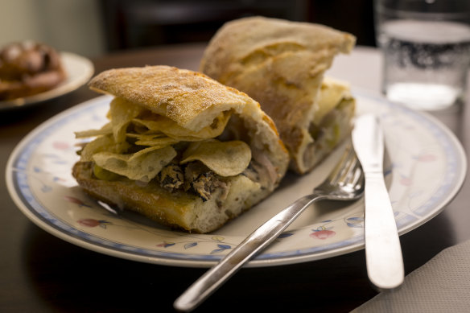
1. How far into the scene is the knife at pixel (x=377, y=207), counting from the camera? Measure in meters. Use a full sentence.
Seen from the camera, the knife at pixel (x=377, y=207) lies at a depth of 0.413 m.
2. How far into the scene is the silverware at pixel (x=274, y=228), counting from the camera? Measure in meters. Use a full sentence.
Seen from the camera, the silverware at pixel (x=274, y=228) lies at a depth of 0.397 m.
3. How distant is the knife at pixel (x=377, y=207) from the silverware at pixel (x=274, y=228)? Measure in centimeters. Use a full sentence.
The silverware at pixel (x=274, y=228) and the knife at pixel (x=377, y=207) are 6.1 cm apart.
